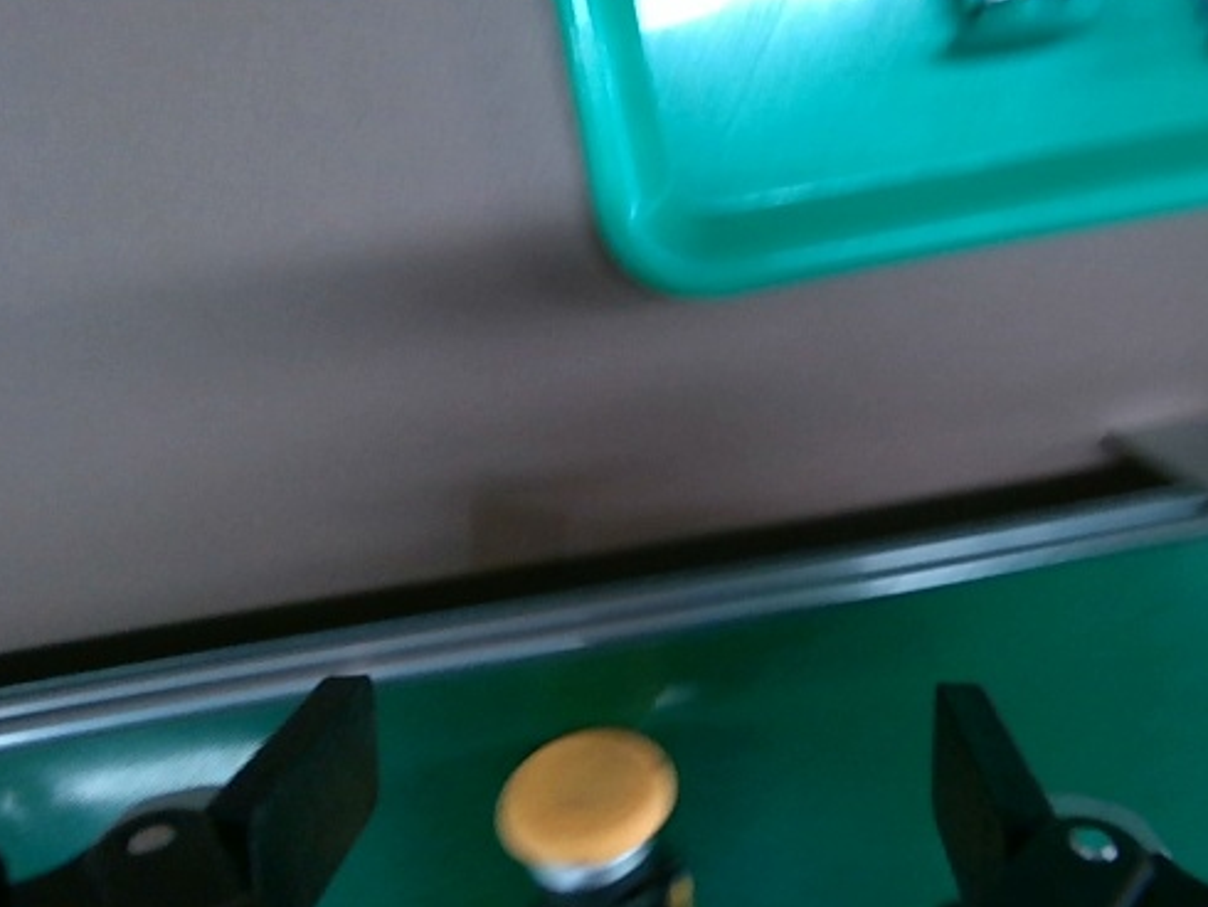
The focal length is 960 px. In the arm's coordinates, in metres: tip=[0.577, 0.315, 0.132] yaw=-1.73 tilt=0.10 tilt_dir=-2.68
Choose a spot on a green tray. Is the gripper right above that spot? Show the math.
Green tray: pixel (787, 117)
Spot straight below the gripper: (661, 471)
Error right in the picture: about 0.039 m
Error up in the picture: about 0.106 m
Picture right, in the arm's axes = (cos(yaw), sin(yaw)) = (cos(-1.73), sin(-1.73)) = (-0.159, -0.987)
Picture up, in the arm's axes = (-sin(yaw), cos(yaw)) = (0.987, -0.159)
Move = error right * picture right + error up * picture up = 0.039 * (-0.159, -0.987) + 0.106 * (0.987, -0.159) = (0.098, -0.055) m
Goal = tip + move = (0.577, 0.315) + (0.098, -0.055) = (0.675, 0.260) m
Length of the move = sqrt(0.098^2 + (-0.055)^2) = 0.112 m
Lined up (within 0.02 m)? 0.112 >= 0.02, so no
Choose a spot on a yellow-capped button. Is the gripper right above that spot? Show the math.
Yellow-capped button: pixel (590, 794)
Spot straight below the gripper: (661, 471)
Error right in the picture: about -0.019 m
Error up in the picture: about -0.057 m
Picture right, in the arm's axes = (cos(yaw), sin(yaw)) = (cos(-1.73), sin(-1.73)) = (-0.159, -0.987)
Picture up, in the arm's axes = (-sin(yaw), cos(yaw)) = (0.987, -0.159)
Move = error right * picture right + error up * picture up = -0.019 * (-0.159, -0.987) + (-0.057) * (0.987, -0.159) = (-0.053, 0.028) m
Goal = tip + move = (0.577, 0.315) + (-0.053, 0.028) = (0.524, 0.343) m
Length of the move = sqrt((-0.053)^2 + 0.028^2) = 0.060 m
Lined up (within 0.02 m)? 0.060 >= 0.02, so no
